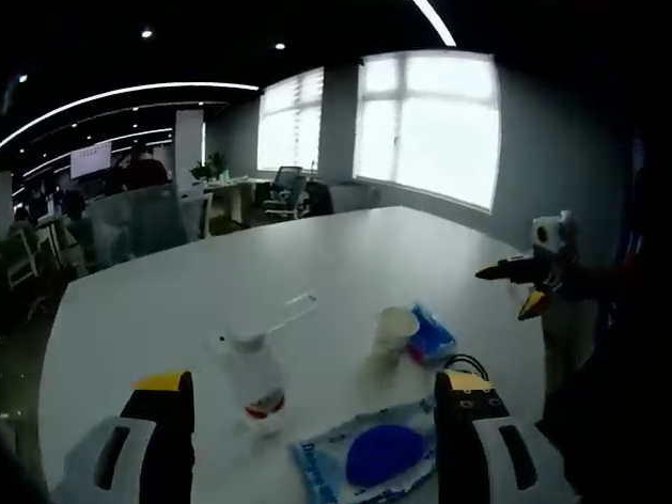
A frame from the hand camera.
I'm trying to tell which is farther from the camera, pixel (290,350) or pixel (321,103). pixel (321,103)
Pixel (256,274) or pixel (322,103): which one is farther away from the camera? pixel (322,103)
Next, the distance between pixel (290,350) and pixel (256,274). 29 cm
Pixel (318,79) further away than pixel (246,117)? no
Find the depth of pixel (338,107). 269 cm
